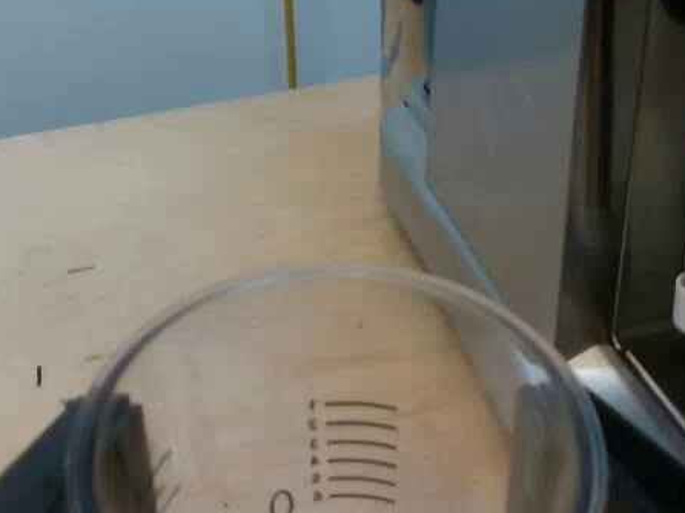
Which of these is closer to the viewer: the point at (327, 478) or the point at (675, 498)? The point at (675, 498).
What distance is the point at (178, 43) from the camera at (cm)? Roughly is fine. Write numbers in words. One hundred three centimetres.
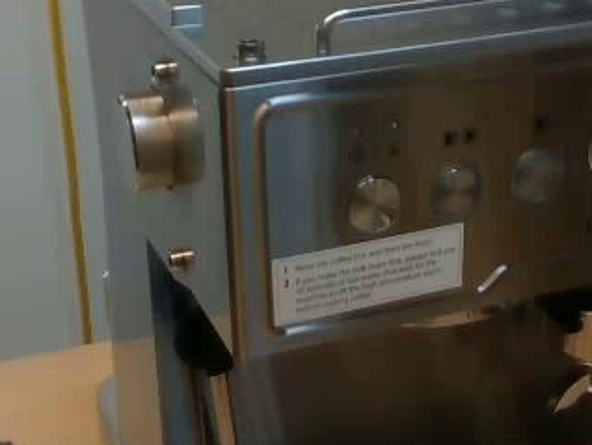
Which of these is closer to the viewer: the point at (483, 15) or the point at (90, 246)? The point at (483, 15).
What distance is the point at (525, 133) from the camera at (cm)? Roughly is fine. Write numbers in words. Thirty-six centimetres.
